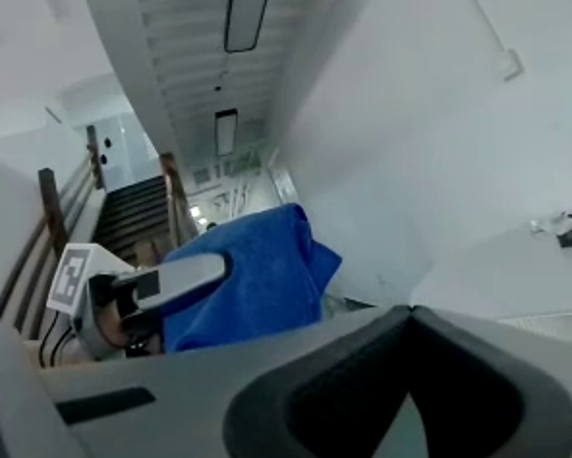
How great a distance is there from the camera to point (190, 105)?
2.99 m

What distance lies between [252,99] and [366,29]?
2160 millimetres

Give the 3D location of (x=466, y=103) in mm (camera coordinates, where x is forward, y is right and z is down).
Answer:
(923, 684, -489)

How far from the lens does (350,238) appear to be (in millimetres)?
2666

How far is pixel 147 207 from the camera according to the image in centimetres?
470.6

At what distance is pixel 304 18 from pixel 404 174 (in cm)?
149.4

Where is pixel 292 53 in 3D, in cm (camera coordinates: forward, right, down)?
(235.8, -3.2, -151.4)

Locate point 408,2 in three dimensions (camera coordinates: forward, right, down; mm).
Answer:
(969, 465, -993)

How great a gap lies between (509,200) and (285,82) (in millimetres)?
2487

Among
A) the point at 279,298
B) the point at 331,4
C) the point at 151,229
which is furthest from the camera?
the point at 151,229

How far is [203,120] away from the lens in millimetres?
3457

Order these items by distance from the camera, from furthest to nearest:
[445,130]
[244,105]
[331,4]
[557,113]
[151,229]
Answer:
[151,229] → [244,105] → [331,4] → [445,130] → [557,113]

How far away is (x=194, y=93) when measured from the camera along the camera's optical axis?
2.79 m

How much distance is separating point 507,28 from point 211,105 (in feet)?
9.92

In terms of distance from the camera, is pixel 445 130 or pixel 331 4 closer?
pixel 445 130

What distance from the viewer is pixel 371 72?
4.668ft

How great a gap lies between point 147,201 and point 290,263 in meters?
4.98

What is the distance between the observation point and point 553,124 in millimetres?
617

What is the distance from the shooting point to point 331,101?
200.4 centimetres

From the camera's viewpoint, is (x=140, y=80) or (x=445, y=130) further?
(x=140, y=80)

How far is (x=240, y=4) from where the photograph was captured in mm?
1291

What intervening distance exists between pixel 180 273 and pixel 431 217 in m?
1.46

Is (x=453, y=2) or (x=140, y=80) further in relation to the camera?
(x=140, y=80)
